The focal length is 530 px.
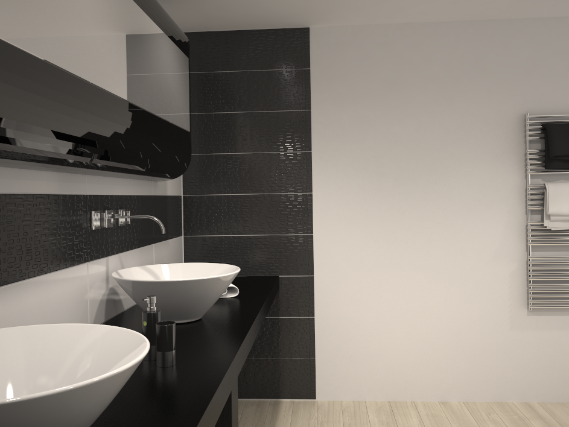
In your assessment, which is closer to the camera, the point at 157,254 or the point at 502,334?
the point at 157,254

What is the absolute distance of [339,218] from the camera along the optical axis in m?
3.60

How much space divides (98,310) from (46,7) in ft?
4.38

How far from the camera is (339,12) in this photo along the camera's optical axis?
3310mm

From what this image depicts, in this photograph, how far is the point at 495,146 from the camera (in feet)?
11.5

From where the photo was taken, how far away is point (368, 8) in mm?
3244

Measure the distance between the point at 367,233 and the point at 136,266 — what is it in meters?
1.56

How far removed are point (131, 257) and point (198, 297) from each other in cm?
64

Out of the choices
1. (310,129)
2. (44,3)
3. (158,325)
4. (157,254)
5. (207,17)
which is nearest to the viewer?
(44,3)

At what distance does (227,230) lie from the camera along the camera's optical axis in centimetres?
366

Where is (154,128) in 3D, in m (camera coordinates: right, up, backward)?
(-0.55, 0.36, -2.26)

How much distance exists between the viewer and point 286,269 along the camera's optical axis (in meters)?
3.64

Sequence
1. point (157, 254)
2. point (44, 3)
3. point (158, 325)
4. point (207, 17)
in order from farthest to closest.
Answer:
point (207, 17), point (157, 254), point (158, 325), point (44, 3)

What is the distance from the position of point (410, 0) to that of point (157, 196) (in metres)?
1.89

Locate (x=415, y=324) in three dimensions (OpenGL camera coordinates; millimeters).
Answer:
(874, -739, -3590)

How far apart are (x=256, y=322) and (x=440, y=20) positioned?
2.37 meters

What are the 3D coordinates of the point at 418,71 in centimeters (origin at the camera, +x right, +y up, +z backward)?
(89, 95, -354)

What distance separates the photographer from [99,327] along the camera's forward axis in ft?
4.46

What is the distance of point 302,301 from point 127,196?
1507 millimetres

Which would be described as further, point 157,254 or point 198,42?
point 198,42

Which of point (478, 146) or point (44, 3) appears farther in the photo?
point (478, 146)

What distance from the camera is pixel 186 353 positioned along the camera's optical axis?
1850 mm

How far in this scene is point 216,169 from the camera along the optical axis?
365 cm
